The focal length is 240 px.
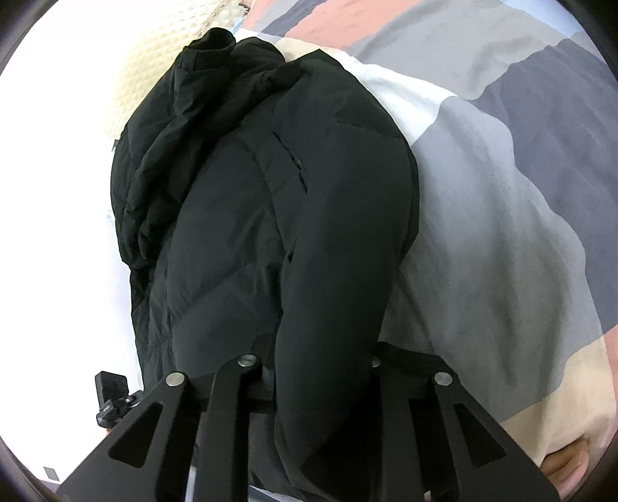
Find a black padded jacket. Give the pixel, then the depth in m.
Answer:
(270,192), 0.151 m

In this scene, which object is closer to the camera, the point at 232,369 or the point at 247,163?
the point at 232,369

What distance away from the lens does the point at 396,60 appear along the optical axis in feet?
0.45

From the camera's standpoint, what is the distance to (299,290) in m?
0.09

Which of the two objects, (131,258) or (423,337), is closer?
(423,337)

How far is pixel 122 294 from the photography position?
110.3 cm

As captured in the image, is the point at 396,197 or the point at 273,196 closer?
the point at 396,197

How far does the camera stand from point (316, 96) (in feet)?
0.44

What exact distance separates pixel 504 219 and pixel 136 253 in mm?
486

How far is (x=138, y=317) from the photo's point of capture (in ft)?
1.33

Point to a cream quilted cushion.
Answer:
[154, 58]

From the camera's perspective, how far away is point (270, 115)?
18.6 cm

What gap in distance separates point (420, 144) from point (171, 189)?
29.4 cm

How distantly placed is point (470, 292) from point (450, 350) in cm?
2.8

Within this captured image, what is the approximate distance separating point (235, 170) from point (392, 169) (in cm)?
14.3

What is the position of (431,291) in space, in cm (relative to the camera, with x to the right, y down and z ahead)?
(5.8, 1.8, 10.0)

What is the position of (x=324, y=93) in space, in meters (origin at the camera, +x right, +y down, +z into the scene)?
(0.011, -0.105, 0.131)

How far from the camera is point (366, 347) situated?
7.8 centimetres

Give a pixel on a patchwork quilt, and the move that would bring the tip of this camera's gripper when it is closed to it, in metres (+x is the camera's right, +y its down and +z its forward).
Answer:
[502, 173], offset (0.091, -0.074, -0.050)

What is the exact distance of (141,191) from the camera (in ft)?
0.83
